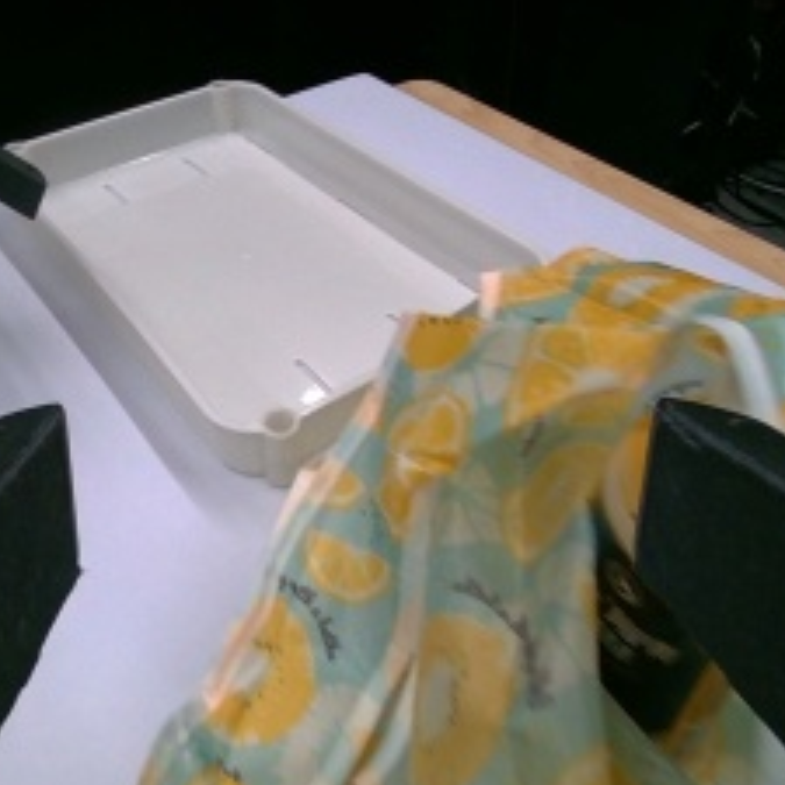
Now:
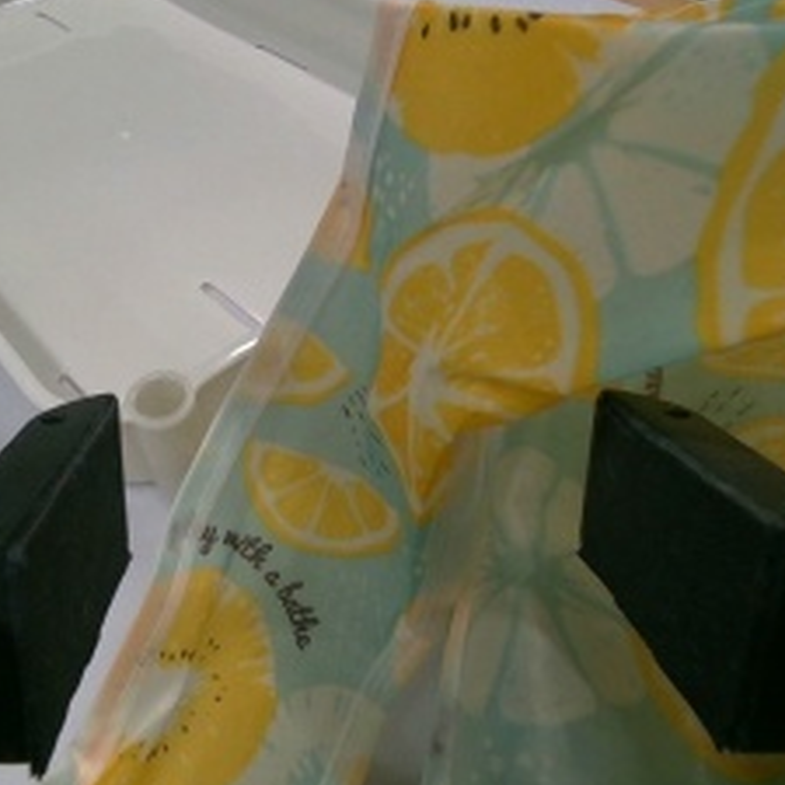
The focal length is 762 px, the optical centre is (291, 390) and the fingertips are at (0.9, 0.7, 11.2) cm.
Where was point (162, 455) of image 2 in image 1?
[277, 455]
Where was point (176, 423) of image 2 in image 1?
[288, 437]
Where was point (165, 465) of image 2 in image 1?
[277, 462]
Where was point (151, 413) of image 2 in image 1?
[275, 429]
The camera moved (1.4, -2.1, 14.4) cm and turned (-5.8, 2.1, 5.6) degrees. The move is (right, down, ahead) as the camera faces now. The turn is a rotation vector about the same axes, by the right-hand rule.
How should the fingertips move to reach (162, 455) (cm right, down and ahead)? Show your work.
Match in image 1: (277, 455)
Lens distortion: small
Without the rotation = (277, 455) rotated by (5.8, -2.1, -5.6) degrees = (252, 380)
Disparity in x = 252 - 162 = 90 px
Pixels from centre = 252 - 291 = -39 px
Depth = (focal length × move right - pixels from centre × move ahead) / disparity = (762 × 1.4 - (-39) × 14.4) / 90 = (1066.8 - (-561.6)) / 90 = 1628.4 / 90 = 18.1 cm
Right of the camera = (x - centre x) × depth / focal length = (162 - 291) × 18.1 / 762 = -3.1 cm
Down from the camera = (y - centre y) × depth / focal length = (455 - 390) × 18.1 / 762 = 1.5 cm
From the fingertips = (right, down, depth) - fingertips = (-3.1, 1.5, 18.1) - (0.9, 0.7, 11.2) = (-4.0, 0.8, 6.9) cm
Is that point where the fingertips would close? no
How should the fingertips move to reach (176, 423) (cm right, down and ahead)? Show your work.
Match in image 1: (288, 437)
Lens distortion: small
Without the rotation = (288, 437) rotated by (5.8, -2.1, -5.6) degrees = (261, 361)
Disparity in x = 261 - 176 = 85 px
Pixels from centre = 261 - 291 = -30 px
Depth = (focal length × move right - pixels from centre × move ahead) / disparity = (762 × 1.4 - (-30) × 14.4) / 85 = (1066.8 - (-432)) / 85 = 1498.8 / 85 = 17.6 cm
Right of the camera = (x - centre x) × depth / focal length = (176 - 291) × 17.6 / 762 = -2.7 cm
Down from the camera = (y - centre y) × depth / focal length = (423 - 390) × 17.6 / 762 = 0.8 cm
From the fingertips = (right, down, depth) - fingertips = (-2.7, 0.8, 17.6) - (0.9, 0.7, 11.2) = (-3.6, 0.1, 6.4) cm
Is that point where the fingertips would close? no
